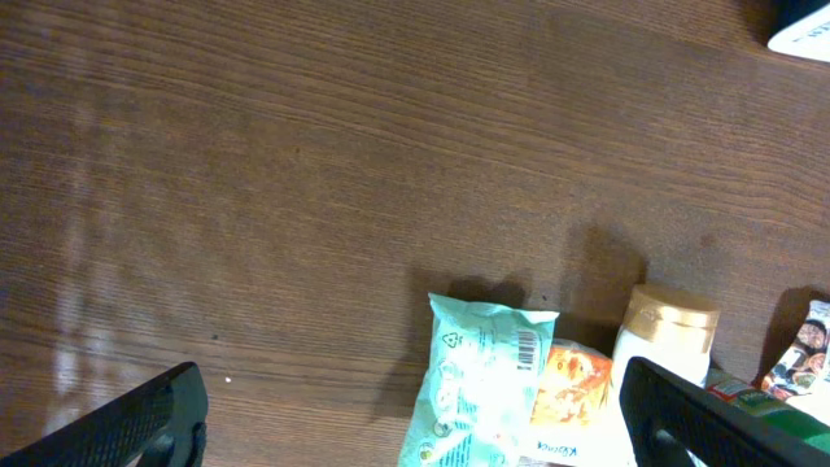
Q1. To keep clear of the barcode, which way should the gripper head, left or right, from the camera's view?
A1. left

Q2. If a tool sits on the right side of the barcode in the camera's view and pushes it sideways, will the barcode move away from the gripper?
A2. no

